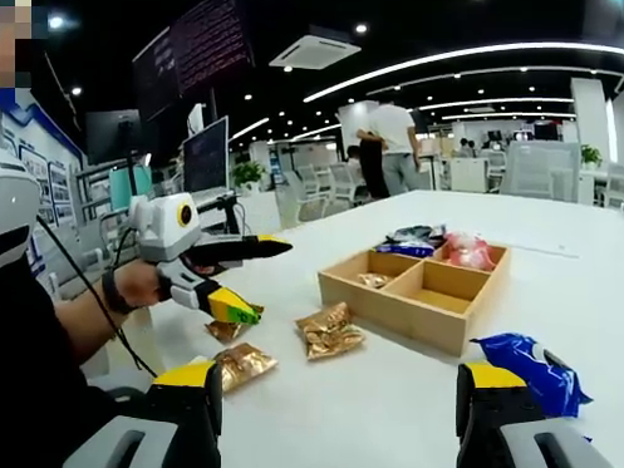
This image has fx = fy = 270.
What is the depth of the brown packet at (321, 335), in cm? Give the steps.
Physical span: about 5.5 cm
Edge pixels: (305, 342), (351, 324)
Span in the image = sqrt((351 - 305)^2 + (342 - 324)^2) = 49 px
Depth = focal length * physical span / span in the image = 270 * 5.5 / 49 = 30.3 cm
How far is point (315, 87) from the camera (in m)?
4.57
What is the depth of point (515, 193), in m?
1.14
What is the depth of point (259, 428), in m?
0.17
